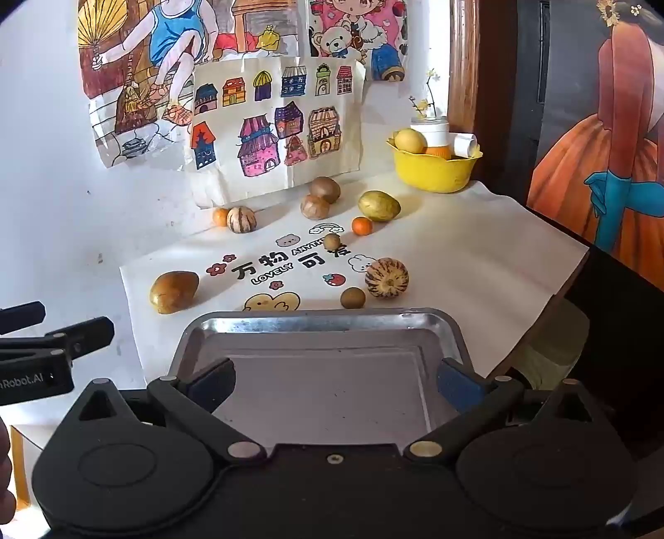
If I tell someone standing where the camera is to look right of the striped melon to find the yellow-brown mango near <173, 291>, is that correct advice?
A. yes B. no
B. no
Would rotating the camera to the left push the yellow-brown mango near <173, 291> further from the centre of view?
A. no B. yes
A. no
